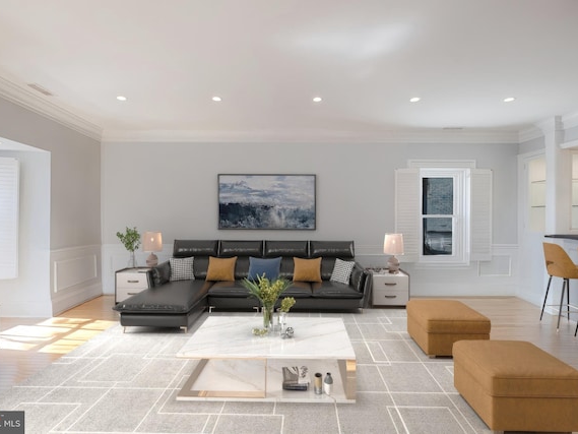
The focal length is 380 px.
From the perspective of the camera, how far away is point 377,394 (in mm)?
2866

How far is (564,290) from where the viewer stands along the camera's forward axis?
502 centimetres

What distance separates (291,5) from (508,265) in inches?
227

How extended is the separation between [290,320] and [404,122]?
353cm

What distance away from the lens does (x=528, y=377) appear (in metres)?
2.31

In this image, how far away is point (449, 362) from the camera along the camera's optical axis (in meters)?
3.52

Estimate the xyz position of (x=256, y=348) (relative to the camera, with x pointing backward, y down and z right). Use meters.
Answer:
(-2.88, 1.00, -0.25)

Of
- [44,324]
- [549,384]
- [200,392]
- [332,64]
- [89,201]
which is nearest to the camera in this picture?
[549,384]

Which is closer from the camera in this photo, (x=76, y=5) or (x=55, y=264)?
(x=76, y=5)

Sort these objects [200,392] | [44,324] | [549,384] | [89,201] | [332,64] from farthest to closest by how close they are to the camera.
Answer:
1. [89,201]
2. [44,324]
3. [332,64]
4. [200,392]
5. [549,384]

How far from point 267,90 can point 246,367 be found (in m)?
2.88

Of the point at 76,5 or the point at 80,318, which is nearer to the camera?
the point at 76,5

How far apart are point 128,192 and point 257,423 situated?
192 inches

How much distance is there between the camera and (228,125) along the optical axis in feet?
19.0

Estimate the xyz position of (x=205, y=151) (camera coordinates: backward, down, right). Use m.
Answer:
(-6.28, -1.09, -1.40)

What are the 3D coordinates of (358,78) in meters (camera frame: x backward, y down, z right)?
(-3.86, -1.40, 0.70)

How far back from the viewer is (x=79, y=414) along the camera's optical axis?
8.25 feet

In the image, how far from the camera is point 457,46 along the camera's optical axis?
10.3ft

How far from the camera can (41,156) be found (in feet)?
16.2

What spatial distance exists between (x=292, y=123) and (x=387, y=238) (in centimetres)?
226

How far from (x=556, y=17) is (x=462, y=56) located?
0.74 m

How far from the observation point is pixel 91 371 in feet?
10.5

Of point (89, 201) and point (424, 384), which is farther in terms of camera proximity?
point (89, 201)
